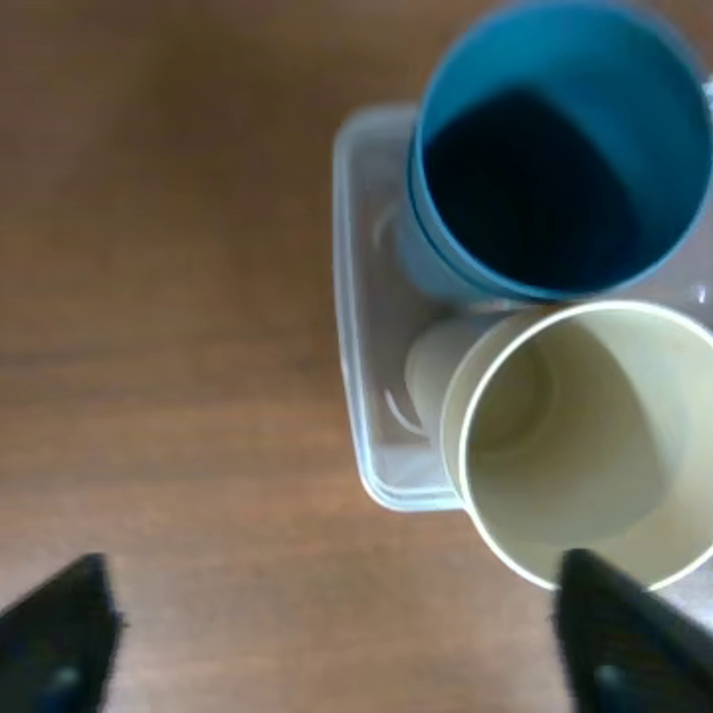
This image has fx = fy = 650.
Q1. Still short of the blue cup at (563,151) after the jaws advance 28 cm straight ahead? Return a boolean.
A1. false

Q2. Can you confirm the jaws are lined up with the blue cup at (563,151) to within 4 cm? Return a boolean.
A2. false

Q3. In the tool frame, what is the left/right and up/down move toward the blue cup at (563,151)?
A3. right by 8.8 cm, then up by 3.4 cm

